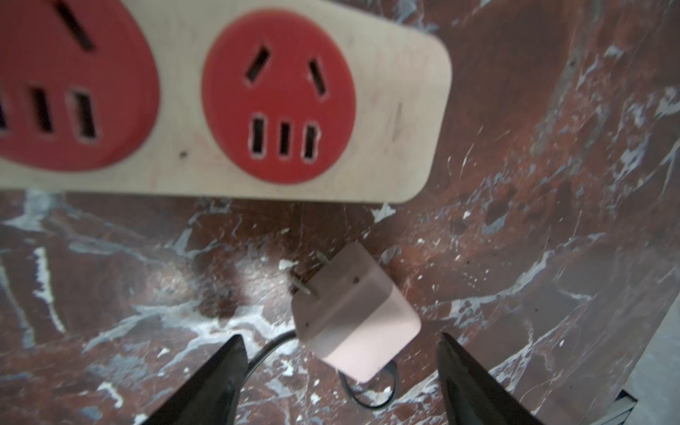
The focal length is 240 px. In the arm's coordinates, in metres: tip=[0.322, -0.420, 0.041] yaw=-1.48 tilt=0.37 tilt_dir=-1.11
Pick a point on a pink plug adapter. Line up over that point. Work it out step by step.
Pink plug adapter: at (352, 316)
Going straight down, the gripper lands at: (338, 345)
Offset right in the picture ≈ 0.007 m
Offset up in the picture ≈ 0.011 m
Picture right, in the arm's axes = (cos(yaw), sin(yaw)) = (cos(-1.48), sin(-1.48)) = (0.091, -0.996)
Picture up, in the arm's axes = (-sin(yaw), cos(yaw)) = (0.996, 0.091)
Move = offset right × picture right + offset up × picture up = 0.007 × (0.091, -0.996) + 0.011 × (0.996, 0.091) = (0.012, -0.006) m
Target = tip + move = (0.322, -0.420) + (0.012, -0.006) = (0.334, -0.426) m
Length of the move = √(0.012² + (-0.006)²) = 0.013 m
Lined up to begin with (within 0.02 m)? 0.013 < 0.02, so yes
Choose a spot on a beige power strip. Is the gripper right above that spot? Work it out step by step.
Beige power strip: at (397, 110)
Going straight down, the gripper lands at: (338, 345)
Offset right in the picture ≈ 0.017 m
Offset up in the picture ≈ 0.083 m
Picture right, in the arm's axes = (cos(yaw), sin(yaw)) = (cos(-1.48), sin(-1.48)) = (0.091, -0.996)
Picture up, in the arm's axes = (-sin(yaw), cos(yaw)) = (0.996, 0.091)
Move = offset right × picture right + offset up × picture up = 0.017 × (0.091, -0.996) + 0.083 × (0.996, 0.091) = (0.084, -0.009) m
Target = tip + move = (0.322, -0.420) + (0.084, -0.009) = (0.406, -0.429) m
Length of the move = √(0.084² + (-0.009)²) = 0.084 m
Lined up (within 0.02 m)? 0.084 ≥ 0.02, so no
